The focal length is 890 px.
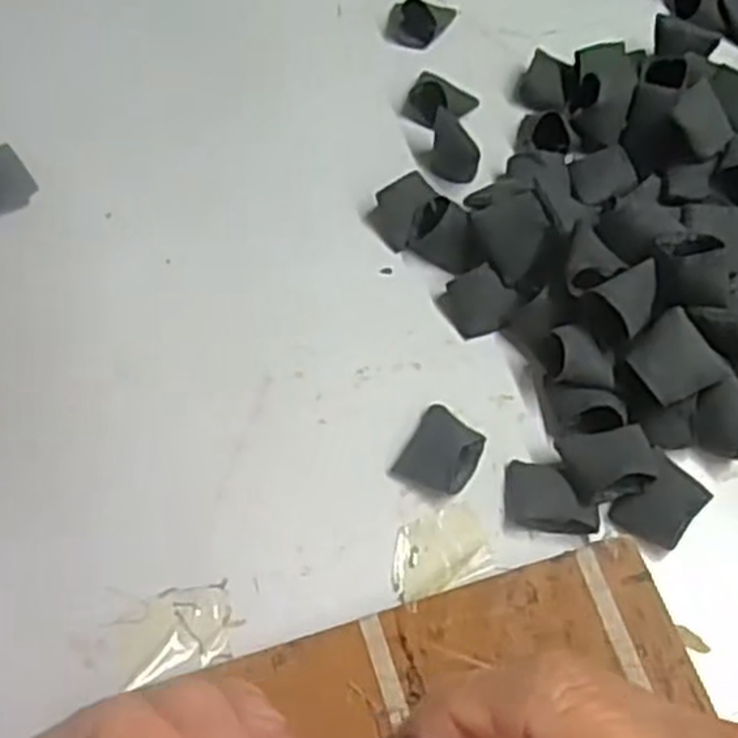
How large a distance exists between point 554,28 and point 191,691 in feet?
1.846

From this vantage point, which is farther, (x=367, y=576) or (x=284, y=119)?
(x=284, y=119)

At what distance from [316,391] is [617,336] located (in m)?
0.163

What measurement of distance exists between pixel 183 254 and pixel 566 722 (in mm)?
423

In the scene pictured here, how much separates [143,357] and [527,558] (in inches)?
9.25

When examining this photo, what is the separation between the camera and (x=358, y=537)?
0.451 m

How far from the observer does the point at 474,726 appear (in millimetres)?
174

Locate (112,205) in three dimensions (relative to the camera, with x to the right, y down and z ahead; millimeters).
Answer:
(-160, -102, 556)

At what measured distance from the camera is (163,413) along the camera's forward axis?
482 mm

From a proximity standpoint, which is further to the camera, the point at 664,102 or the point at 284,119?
the point at 284,119

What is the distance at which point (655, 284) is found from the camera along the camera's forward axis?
46.4 cm

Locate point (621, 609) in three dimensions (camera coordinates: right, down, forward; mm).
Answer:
(119, 113, 423)

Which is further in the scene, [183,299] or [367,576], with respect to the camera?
[183,299]

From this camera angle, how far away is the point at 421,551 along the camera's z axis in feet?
1.471

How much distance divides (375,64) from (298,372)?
0.249 m

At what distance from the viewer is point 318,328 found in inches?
20.21

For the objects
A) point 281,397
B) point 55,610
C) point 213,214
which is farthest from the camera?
point 213,214

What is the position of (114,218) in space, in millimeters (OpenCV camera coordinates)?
(-158, -93, 552)

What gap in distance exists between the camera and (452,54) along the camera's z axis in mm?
620

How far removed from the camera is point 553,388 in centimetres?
48.6

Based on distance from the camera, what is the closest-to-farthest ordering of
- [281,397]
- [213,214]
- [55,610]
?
[55,610] → [281,397] → [213,214]

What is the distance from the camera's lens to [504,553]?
43.9cm

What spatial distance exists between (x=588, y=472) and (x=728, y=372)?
0.089 m
